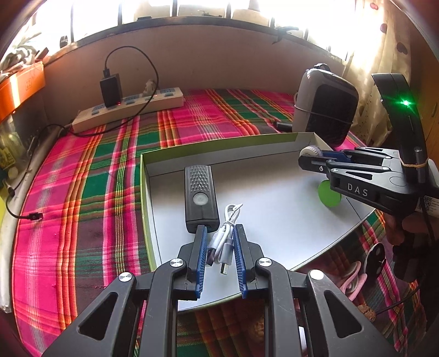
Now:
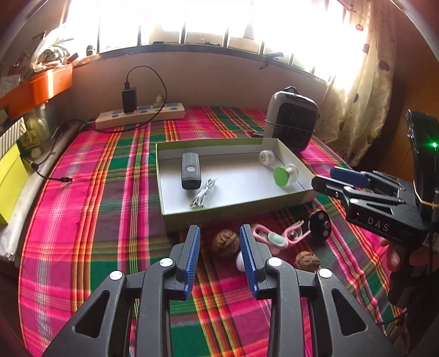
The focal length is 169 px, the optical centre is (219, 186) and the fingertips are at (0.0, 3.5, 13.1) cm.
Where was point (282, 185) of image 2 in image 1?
[330, 205]
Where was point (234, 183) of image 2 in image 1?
[267, 209]
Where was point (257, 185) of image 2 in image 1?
[297, 207]
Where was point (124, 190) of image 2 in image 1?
[103, 235]
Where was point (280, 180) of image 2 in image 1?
[328, 198]
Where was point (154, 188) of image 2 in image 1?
[142, 231]
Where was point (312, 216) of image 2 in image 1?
[369, 255]
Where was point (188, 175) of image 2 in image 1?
[197, 212]
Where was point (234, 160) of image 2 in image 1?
[261, 166]
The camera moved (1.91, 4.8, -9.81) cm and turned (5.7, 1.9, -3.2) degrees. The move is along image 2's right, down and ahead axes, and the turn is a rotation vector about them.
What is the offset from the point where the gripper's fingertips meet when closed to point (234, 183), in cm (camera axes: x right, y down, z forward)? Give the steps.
In image 1: (267, 209)
Lens distortion: small
With the camera's turn undone = (267, 209) rotated by (-5.7, -1.9, 3.2) degrees = (260, 229)
Disparity in y = 229 - 183 = 46 px
Pixels from centre = 229 - 186 = 43 px
Depth = (focal length * move down - pixels from centre * move ahead) / disparity = (169 * 4.8 - 43 * (-9.81)) / 46 = (811.2 - (-421.83)) / 46 = 1233.03 / 46 = 26.8 cm
Right of the camera = (x - centre x) * depth / focal length = (234 - 219) * 26.8 / 169 = 2.4 cm
Down from the camera = (y - centre y) * depth / focal length = (183 - 186) * 26.8 / 169 = -0.5 cm
Offset = (right, down, depth) - fingertips = (2.4, -0.5, 26.8) - (0.0, 3.5, 13.1) = (2.4, -4.0, 13.7) cm
Would closing now pinch that exact spot? no
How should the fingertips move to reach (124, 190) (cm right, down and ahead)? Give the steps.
In image 1: (103, 235)
Lens distortion: too large to triangulate
Estimated depth: about 22.2 cm
Right of the camera: about -14.1 cm
Down from the camera: about 0.6 cm
Offset = (right, down, depth) - fingertips = (-14.1, 0.6, 22.2) - (0.0, 3.5, 13.1) = (-14.1, -2.9, 9.1) cm
Would closing now pinch that exact spot? no
